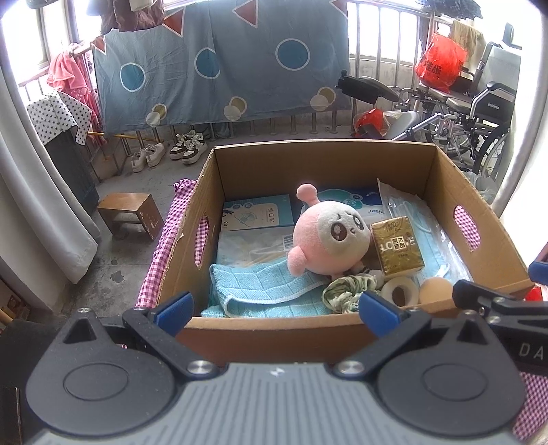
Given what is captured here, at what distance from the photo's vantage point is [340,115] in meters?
1.705

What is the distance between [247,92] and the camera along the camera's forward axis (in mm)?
1502

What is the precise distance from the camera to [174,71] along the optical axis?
1382 millimetres

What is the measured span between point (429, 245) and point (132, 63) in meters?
2.041

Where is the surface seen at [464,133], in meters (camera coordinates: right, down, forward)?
(0.902, -0.467, 0.916)

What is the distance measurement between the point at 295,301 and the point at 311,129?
1738mm

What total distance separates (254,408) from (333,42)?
69.09 inches

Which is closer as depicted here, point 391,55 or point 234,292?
point 234,292

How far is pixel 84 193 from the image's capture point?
47.92 inches

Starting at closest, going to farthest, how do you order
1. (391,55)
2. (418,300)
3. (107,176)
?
(418,300) < (391,55) < (107,176)

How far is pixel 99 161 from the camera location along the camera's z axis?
1735 millimetres

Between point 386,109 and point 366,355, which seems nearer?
point 366,355

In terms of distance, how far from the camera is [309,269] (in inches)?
11.55

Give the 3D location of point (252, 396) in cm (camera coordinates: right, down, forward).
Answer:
(-0.5, 3.6, 4.7)

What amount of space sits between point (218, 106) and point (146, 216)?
97.6 cm

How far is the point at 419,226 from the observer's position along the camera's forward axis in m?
0.344

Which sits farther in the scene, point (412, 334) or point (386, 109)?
point (386, 109)

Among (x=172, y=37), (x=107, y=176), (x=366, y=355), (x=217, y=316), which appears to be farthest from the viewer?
(x=107, y=176)

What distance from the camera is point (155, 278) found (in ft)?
1.021

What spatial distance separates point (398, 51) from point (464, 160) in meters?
0.948

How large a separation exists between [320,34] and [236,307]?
1.645m

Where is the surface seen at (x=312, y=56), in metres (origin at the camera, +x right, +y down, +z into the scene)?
(0.222, -1.095, 1.322)

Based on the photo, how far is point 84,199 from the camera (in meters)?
1.209
